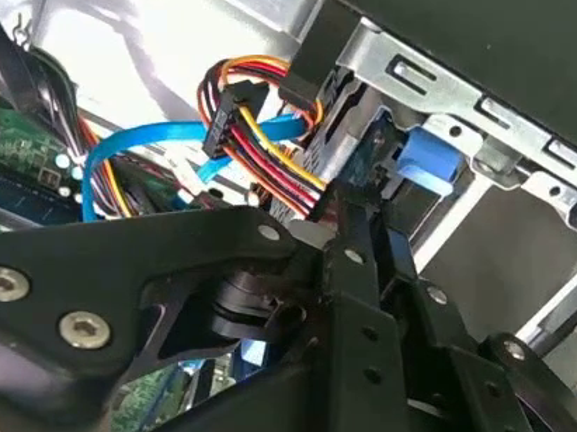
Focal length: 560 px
Quick one: the point at (6, 299) or the point at (364, 105), which is farther out from the camera? point at (364, 105)
What's the z-distance of the point at (301, 299) from the camera, in centimeters? 11.0
Quick sanity check: the point at (520, 89) more than 9 cm out from the camera? Yes.
From the camera's viewpoint, is the point at (87, 139) closer in than the point at (11, 206)? Yes.
Determine whether the point at (49, 48) is positioned at a distance of less than 10 cm from the camera. No.
Distance between the point at (11, 206) and the point at (364, 105) please
In centimeters, please. 21.4
I need the actual distance from the point at (520, 89) to the point at (49, 48), not the on-screen one. In centimeters, please. 25.9
